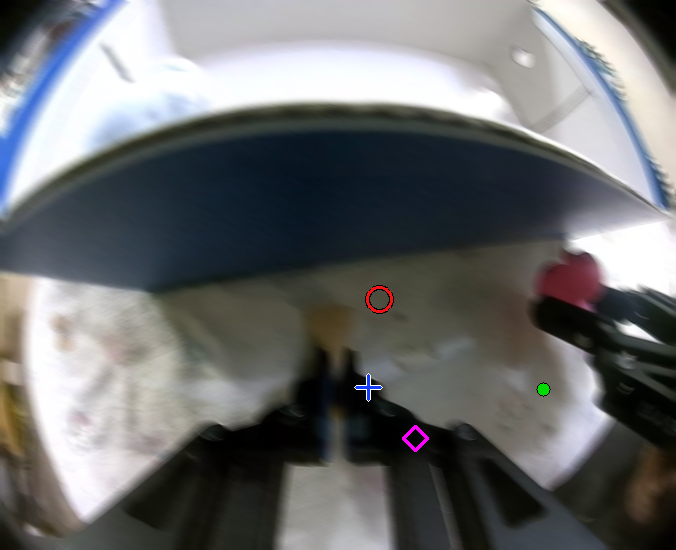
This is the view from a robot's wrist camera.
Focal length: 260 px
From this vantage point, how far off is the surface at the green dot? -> Around 12.6 cm.
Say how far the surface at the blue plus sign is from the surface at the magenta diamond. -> Around 3.2 cm.
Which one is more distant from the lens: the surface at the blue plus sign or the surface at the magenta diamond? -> The surface at the blue plus sign.
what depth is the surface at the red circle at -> Around 13.2 cm.
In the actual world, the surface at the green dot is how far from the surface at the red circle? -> Around 13.6 cm.
